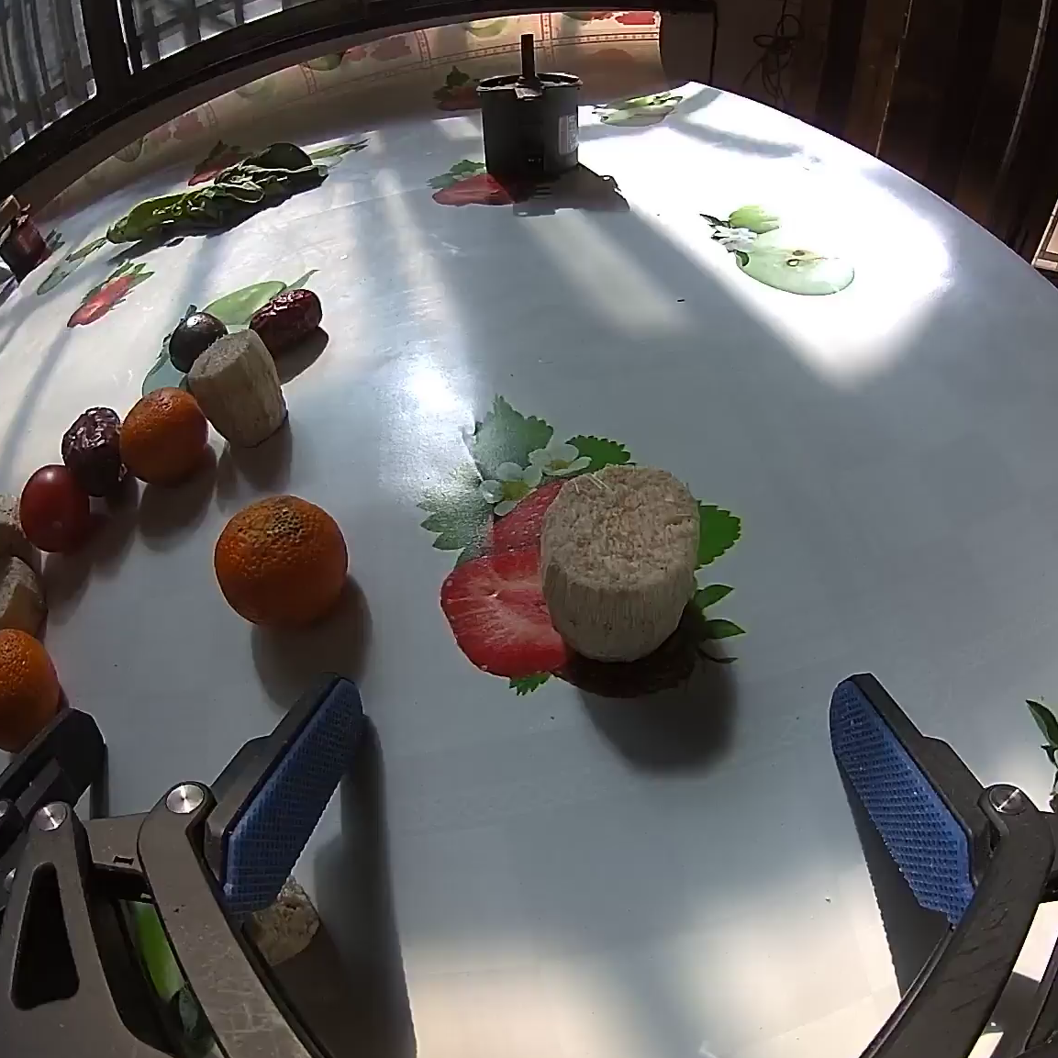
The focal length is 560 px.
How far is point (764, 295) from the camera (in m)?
0.21
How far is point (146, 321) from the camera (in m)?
0.21
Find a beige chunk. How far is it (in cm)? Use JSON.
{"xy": [617, 562], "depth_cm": 9.9}
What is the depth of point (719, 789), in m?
0.10
